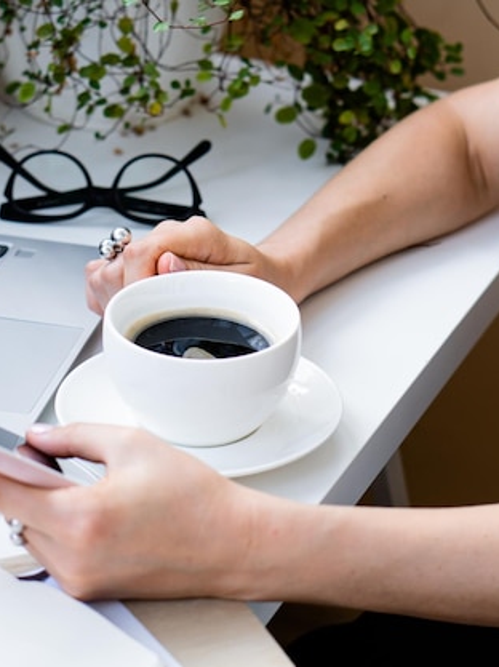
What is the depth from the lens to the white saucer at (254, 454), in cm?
70.3
